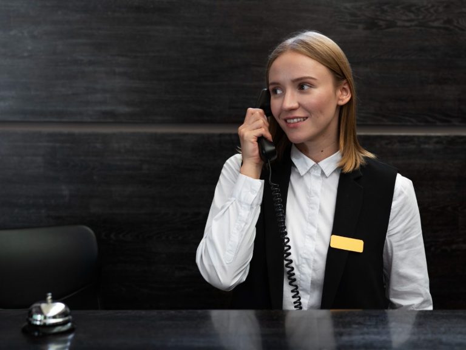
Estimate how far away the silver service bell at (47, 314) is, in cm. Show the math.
Endpoints: (22, 327), (73, 327)
Physical size ≈ 9.7 cm
Size in pixels = 73 - 22 = 51 px
Focal length ≈ 570 px
Distance = focal length * physical size / size in pixels = 570 * 9.7 / 51 = 108.4 cm
